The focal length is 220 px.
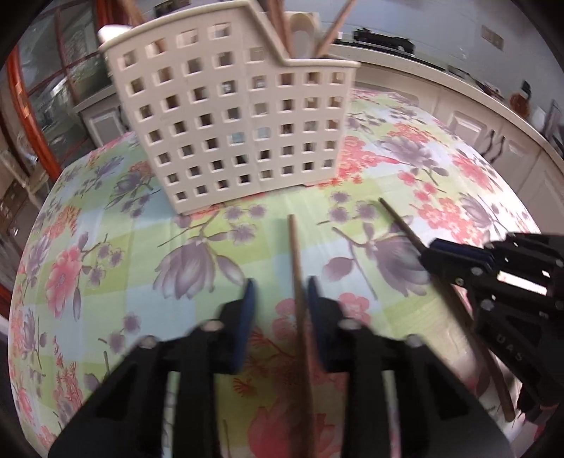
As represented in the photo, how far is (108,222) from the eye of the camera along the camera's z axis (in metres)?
0.17

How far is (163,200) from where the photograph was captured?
186 millimetres

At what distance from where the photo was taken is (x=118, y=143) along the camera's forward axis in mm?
290

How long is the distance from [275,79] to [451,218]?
192 millimetres

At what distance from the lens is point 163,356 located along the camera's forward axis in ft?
0.20

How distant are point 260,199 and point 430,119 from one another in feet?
1.29

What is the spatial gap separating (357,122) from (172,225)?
27.2 cm

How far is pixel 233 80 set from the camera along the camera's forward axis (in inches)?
3.87

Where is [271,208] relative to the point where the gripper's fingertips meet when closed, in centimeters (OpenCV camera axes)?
(-0.8, -5.4, 4.3)

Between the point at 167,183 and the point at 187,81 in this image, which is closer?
the point at 187,81

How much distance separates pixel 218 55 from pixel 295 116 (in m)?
0.06

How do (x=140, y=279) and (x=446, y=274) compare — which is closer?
(x=446, y=274)

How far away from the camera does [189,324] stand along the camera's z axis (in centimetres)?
11.9

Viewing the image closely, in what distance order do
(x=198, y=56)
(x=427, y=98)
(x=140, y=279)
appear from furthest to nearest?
(x=427, y=98) > (x=140, y=279) > (x=198, y=56)

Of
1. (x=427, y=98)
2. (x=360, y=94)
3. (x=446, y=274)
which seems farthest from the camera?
(x=427, y=98)

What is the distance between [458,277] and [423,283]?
31 millimetres

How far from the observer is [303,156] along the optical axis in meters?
0.16

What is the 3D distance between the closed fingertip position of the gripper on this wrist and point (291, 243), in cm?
3.5

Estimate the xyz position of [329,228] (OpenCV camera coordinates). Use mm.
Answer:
(36, -3, 160)

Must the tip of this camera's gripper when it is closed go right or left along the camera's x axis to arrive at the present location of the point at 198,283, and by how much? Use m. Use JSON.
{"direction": "left", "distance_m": 0.055}

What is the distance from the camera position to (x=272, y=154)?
0.483 feet

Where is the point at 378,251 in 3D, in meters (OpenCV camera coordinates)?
(0.071, 0.014, 0.146)

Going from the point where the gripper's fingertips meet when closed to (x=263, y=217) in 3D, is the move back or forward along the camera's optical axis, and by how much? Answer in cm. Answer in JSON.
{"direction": "forward", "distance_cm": 3.8}

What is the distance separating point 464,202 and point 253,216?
225 millimetres

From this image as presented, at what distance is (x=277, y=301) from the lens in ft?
0.42

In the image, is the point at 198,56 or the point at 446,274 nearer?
the point at 198,56

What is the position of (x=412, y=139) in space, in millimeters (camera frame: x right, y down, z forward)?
(189, -133, 250)
